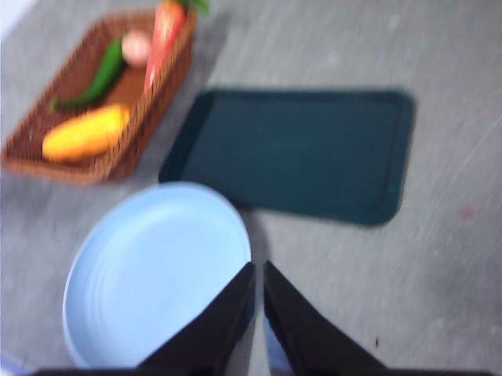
Question: I'm curious how long the flat black tray seen at 294,153 is. I need it in millimeters. Just the number.
Answer: 266

Question: What distance is the flat black tray seen at 294,153 from the camera at, in millimeters? Just the number.
Answer: 378

Question: What's the distance from my viewpoint to the yellow-orange corn seen at 85,134, in millimeters? Just the number.
Answer: 436

Question: How far away from the viewer does the blue plate seen at 157,270 sit, in millimeters? Just the number.
Answer: 364

